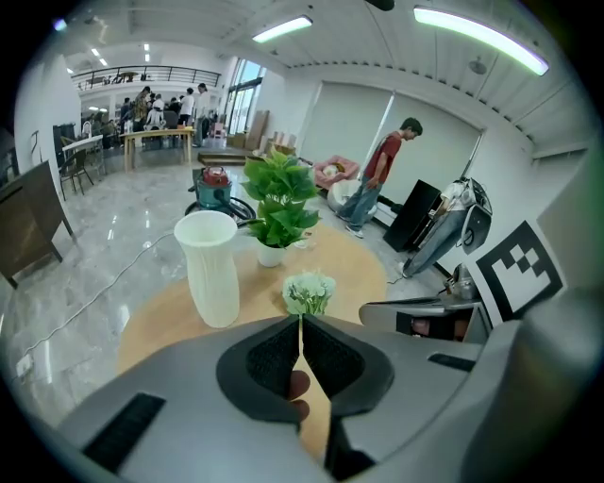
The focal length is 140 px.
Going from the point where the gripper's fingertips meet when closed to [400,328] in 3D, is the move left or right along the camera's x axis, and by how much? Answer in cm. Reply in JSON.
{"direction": "right", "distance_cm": 8.2}

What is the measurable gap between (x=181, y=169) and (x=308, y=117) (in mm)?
3024

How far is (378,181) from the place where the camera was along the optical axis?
145.3 cm

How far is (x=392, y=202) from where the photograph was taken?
2.439m

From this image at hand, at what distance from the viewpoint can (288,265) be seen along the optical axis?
481 millimetres

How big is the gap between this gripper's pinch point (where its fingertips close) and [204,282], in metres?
0.159

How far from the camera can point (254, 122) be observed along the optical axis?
3474 mm

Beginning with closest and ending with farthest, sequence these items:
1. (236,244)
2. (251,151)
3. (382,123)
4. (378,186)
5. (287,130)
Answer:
(236,244) → (378,186) → (382,123) → (287,130) → (251,151)

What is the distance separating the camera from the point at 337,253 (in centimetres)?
62.5

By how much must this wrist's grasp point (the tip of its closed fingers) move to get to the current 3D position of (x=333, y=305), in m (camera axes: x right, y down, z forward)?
(0.092, 0.135, 0.297)

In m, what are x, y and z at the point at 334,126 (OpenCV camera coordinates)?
(0.757, -2.579, 2.623)

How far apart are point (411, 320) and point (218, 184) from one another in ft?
4.601

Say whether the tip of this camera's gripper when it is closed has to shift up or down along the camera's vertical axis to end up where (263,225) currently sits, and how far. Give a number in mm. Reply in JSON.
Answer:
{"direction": "up", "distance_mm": 97}

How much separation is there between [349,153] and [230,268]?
3.316m

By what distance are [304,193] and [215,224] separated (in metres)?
0.244

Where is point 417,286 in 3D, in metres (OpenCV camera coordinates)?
(1.475, 0.549, 1.469)

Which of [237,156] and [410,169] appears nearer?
[410,169]

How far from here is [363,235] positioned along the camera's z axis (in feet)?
6.599

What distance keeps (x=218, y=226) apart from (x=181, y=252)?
1.020 meters

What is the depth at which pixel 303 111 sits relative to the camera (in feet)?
9.037

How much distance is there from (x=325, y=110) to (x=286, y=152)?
1483 mm

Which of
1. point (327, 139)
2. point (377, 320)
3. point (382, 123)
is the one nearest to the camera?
point (377, 320)

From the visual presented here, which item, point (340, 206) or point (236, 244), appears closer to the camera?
point (236, 244)

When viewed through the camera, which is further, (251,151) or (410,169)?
(251,151)

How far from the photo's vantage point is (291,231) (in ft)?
1.034

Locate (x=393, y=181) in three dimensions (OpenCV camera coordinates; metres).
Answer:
(1.770, -1.174, 2.338)

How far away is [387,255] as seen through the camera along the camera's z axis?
5.838ft
